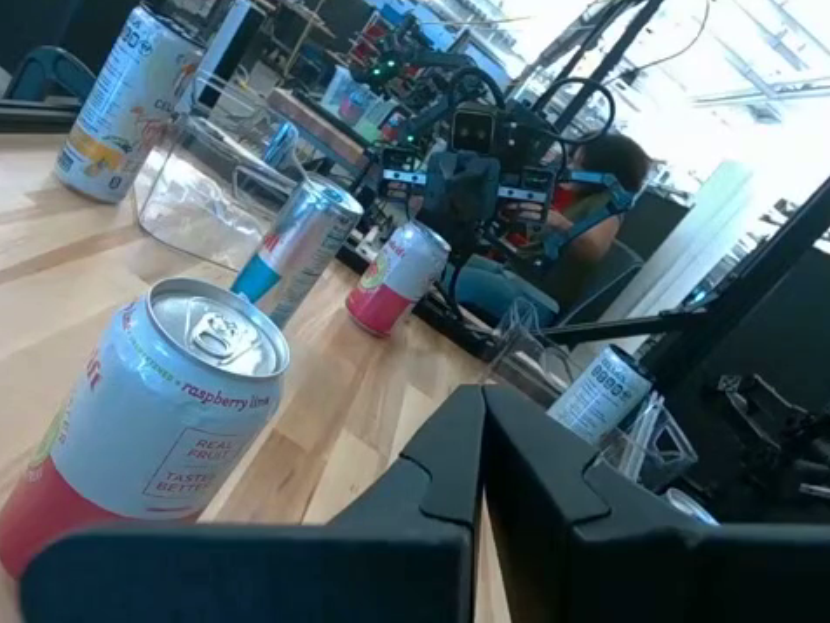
Looking down the gripper's axis, how far ahead of the tips is the blue-and-silver can at pixel column 321, row 212 in cm? 30.7
Should the end effector go left or right so it's aligned with the blue-and-silver can at pixel column 321, row 212? left
